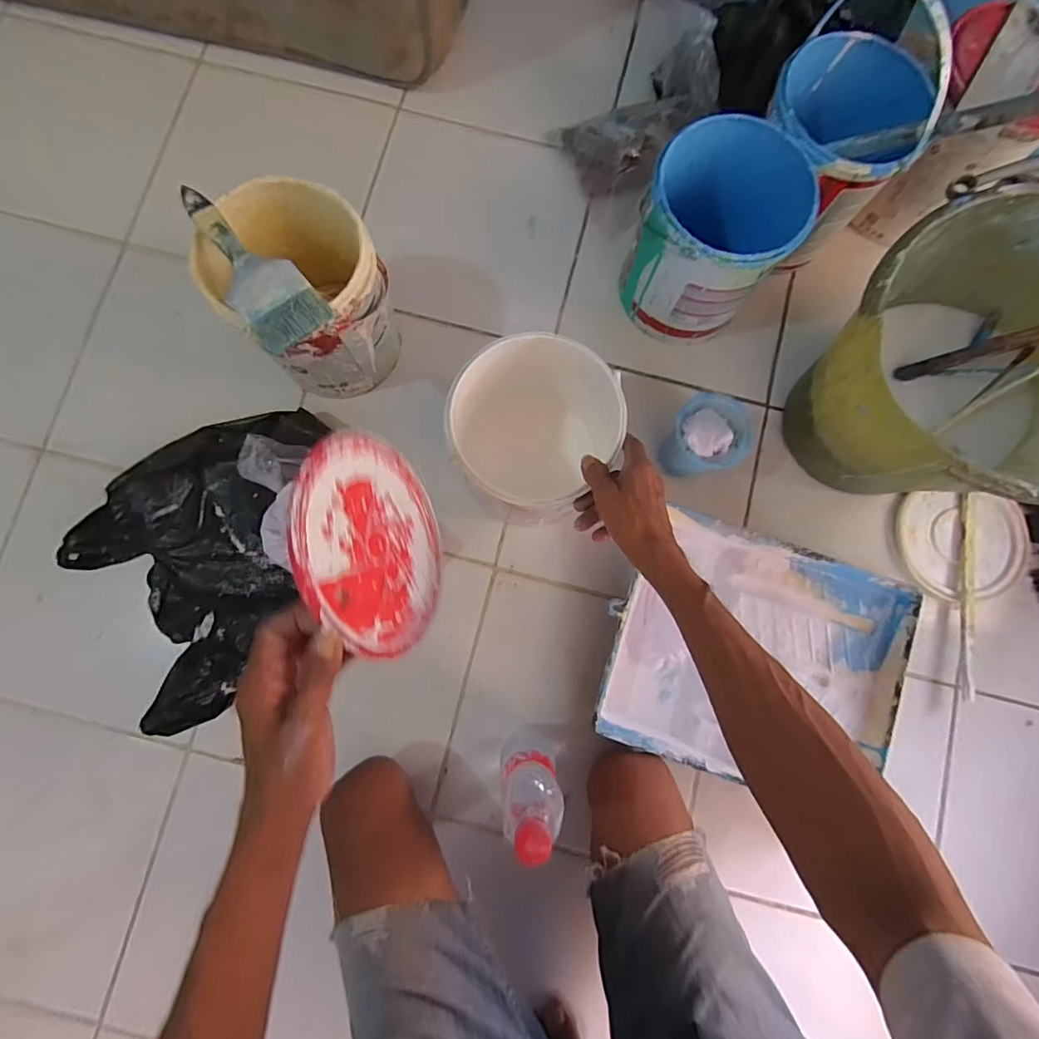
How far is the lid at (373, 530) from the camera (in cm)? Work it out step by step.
Edge pixels: (362, 432), (362, 657)
Real size across the line of sight ≈ 18.1 cm
Apparent size = 657 - 432 = 225 px
Focal length ≈ 490 px
Depth = focal length × real size / apparent size = 490 × 18.1 / 225 = 39.4 cm
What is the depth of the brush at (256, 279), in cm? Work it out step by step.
Edge pixels: (180, 186), (311, 336)
Real size across the line of sight ≈ 19.8 cm
Apparent size = √((311 - 180)² + (336 - 186)²) = 199 px
Depth = focal length × real size / apparent size = 490 × 19.8 / 199 = 48.8 cm
